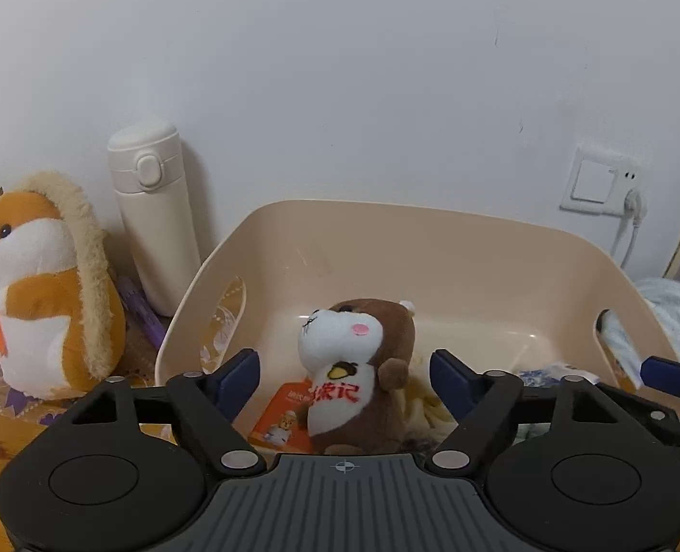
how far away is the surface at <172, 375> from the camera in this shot It's about 6.0 in away.
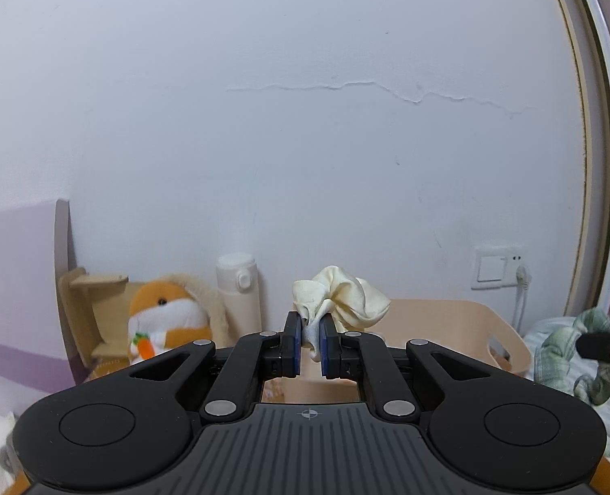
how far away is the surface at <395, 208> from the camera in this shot It's about 20.1 in away.
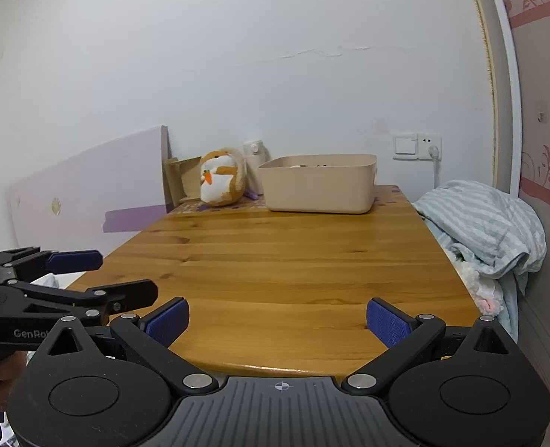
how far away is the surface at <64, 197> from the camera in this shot It's about 43.4 in away.
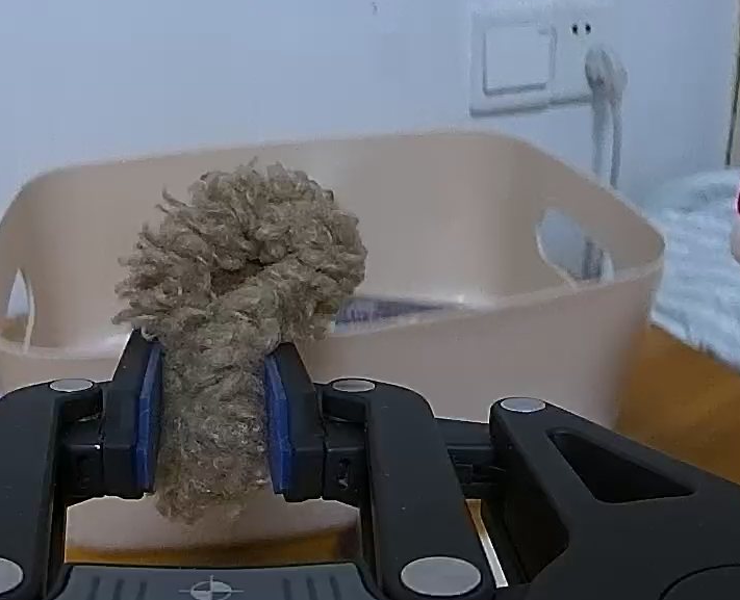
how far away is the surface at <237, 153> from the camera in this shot It's about 17.5 in away.
